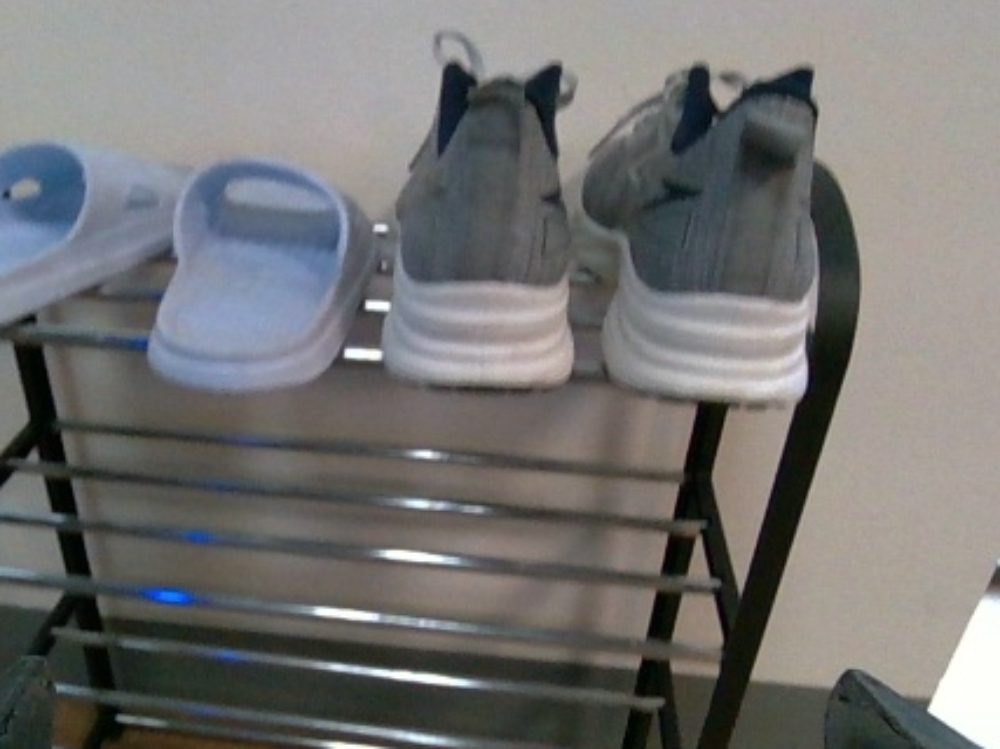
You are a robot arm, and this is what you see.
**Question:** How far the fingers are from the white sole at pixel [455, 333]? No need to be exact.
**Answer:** 29 cm

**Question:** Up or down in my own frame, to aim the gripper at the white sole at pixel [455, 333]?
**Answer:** down

